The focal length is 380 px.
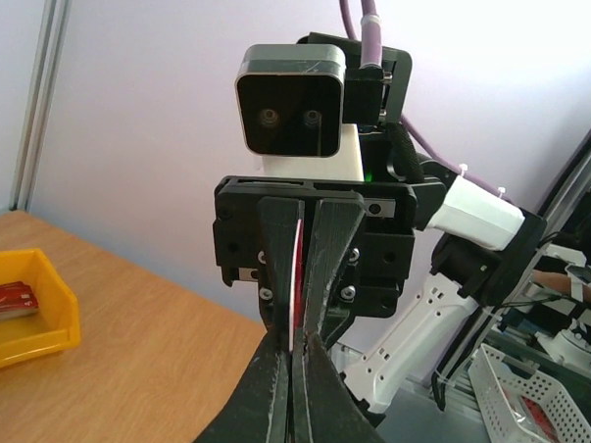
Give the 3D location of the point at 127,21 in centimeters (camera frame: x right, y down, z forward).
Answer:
(-32.1, -38.3, 71.6)

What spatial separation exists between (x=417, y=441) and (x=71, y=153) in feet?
2.93

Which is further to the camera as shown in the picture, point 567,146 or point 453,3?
point 567,146

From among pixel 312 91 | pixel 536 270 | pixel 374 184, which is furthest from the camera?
pixel 536 270

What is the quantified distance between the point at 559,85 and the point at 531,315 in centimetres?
100.3

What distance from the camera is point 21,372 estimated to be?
19.80 inches

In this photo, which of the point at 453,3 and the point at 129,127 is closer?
the point at 453,3

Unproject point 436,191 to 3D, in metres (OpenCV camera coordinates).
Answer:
(0.104, -0.022, 0.285)

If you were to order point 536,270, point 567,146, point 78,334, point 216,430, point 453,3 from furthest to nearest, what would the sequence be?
point 536,270 > point 567,146 > point 453,3 > point 78,334 > point 216,430

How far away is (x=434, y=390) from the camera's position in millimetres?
823

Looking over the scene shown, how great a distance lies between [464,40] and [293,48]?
0.62 metres

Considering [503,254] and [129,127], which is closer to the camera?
[503,254]

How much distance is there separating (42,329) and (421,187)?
0.59 m

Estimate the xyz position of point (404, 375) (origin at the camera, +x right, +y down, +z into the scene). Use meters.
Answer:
(0.141, 0.201, 0.502)

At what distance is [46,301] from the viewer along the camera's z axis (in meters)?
0.59

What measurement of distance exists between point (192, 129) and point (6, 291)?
1.377 ft

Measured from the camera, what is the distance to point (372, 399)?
1.599 ft

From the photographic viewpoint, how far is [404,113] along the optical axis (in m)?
0.70

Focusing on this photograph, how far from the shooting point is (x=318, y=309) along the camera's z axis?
0.13m

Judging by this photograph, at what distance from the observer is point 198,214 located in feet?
2.65

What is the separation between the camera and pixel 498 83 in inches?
26.18

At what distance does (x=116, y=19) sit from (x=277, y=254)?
775 millimetres

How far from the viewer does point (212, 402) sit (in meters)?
0.59
